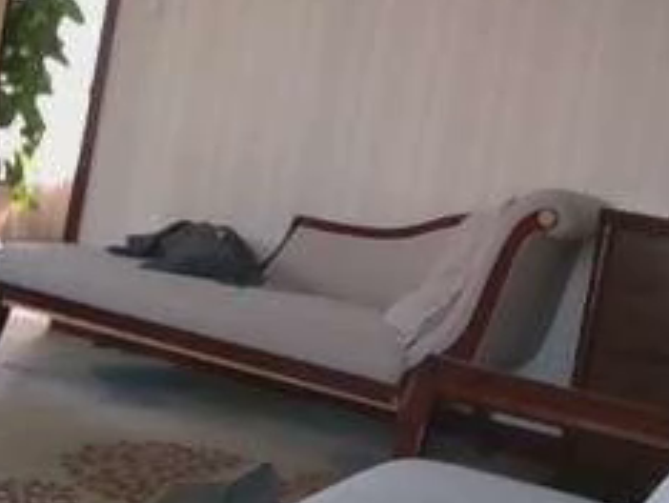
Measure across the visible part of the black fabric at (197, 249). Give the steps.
True size ≈ 48.0 cm
Edges: (129, 237), (258, 260)
Size in the image = √((258 - 129)² + (260 - 237)²) = 131 px
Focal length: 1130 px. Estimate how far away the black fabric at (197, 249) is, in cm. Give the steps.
Depth = focal length · true size / size in the image = 1130 · 48.0 / 131 = 414.0 cm
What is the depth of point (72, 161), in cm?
492.0
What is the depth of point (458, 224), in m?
3.853
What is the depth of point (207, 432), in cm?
328.8
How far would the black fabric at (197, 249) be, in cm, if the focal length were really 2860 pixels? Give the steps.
Depth = focal length · true size / size in the image = 2860 · 48.0 / 131 = 1047.9 cm
